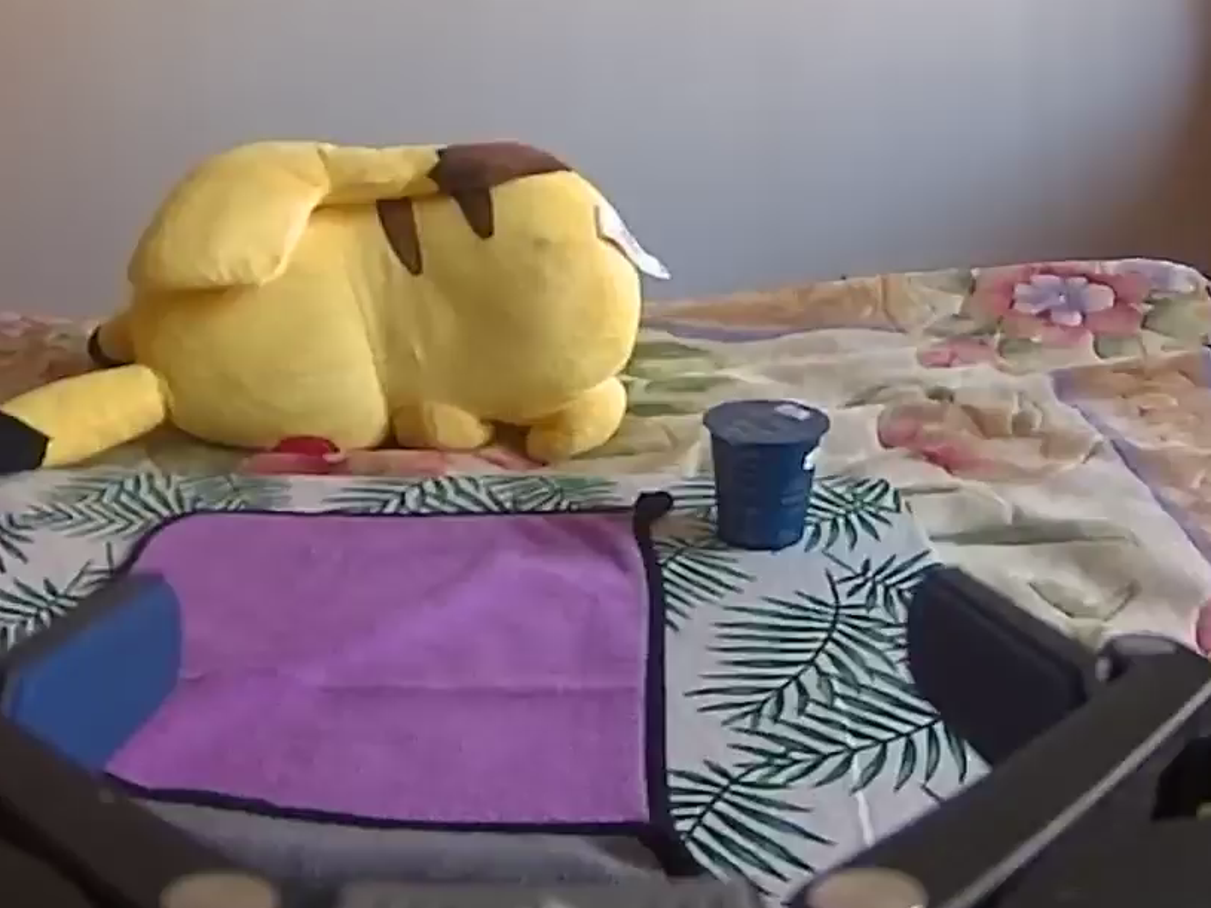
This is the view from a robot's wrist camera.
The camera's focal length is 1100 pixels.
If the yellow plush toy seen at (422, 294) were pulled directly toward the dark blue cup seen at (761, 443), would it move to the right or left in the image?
right

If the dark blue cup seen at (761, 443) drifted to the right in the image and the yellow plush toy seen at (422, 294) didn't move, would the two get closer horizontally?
no

